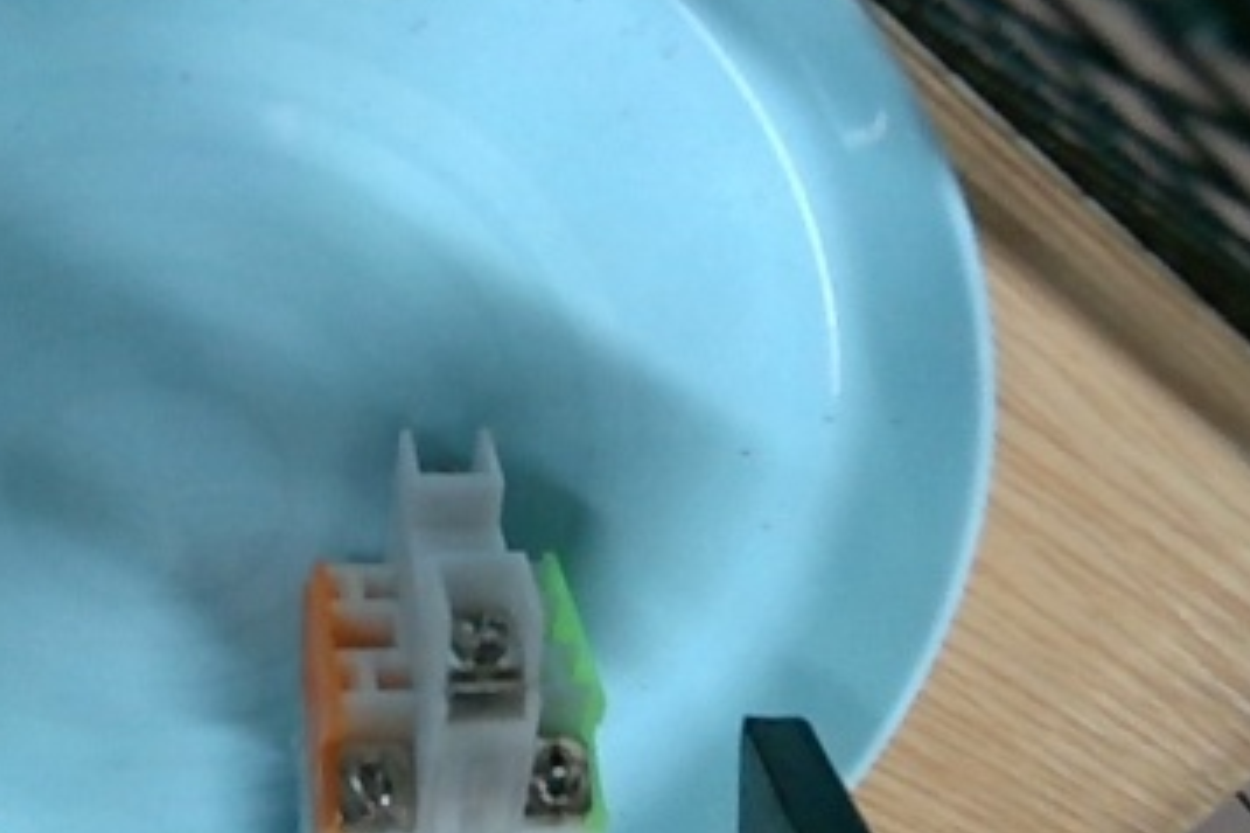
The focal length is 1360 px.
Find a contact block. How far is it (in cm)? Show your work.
Location: (435, 736)
Endpoints: (306, 749), (596, 749)
Size in the image = 596 - 306 = 290 px
Real size ≈ 3.0 cm
Depth = focal length × real size / size in the image = 1360 × 3.0 / 290 = 14.1 cm
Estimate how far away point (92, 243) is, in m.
0.140
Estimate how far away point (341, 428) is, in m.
0.154
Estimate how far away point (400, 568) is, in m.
0.150
